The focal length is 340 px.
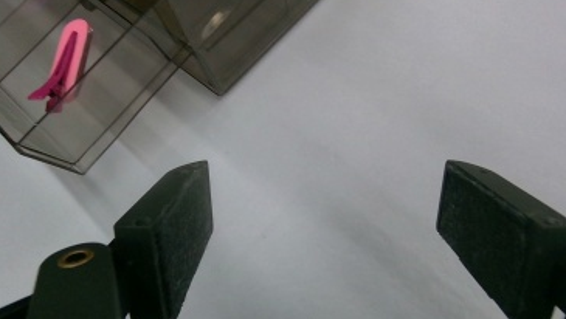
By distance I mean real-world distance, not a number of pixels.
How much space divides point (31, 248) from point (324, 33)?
0.639 ft

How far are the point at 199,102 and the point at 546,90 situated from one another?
0.184 m

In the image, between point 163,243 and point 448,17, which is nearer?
point 163,243

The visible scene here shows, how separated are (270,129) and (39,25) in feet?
0.601

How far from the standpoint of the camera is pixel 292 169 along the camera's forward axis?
17.0 cm

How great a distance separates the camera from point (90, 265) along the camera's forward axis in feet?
0.204

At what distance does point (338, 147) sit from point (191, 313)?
0.104 meters

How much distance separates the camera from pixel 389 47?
0.189 metres

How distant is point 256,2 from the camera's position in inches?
6.51

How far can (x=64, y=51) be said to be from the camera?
0.167 m

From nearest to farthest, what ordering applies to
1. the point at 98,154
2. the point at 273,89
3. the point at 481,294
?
the point at 481,294 → the point at 98,154 → the point at 273,89

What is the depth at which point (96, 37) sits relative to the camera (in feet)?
0.729

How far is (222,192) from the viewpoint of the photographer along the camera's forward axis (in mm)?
171

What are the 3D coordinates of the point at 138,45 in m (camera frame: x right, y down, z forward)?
(-0.059, -0.047, 0.140)

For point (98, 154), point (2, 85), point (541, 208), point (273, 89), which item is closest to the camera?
point (541, 208)

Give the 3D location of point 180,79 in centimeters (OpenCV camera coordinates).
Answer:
(-6.0, -4.7, 20.0)

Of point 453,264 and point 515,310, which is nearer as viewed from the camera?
point 515,310

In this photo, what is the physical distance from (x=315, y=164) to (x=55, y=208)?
13.8cm

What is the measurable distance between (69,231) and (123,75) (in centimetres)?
8.9

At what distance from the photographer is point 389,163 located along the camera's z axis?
0.164 m

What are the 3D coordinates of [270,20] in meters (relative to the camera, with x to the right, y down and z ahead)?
(-0.006, -0.075, 0.182)

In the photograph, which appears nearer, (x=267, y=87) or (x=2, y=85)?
(x=267, y=87)

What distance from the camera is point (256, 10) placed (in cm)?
16.9
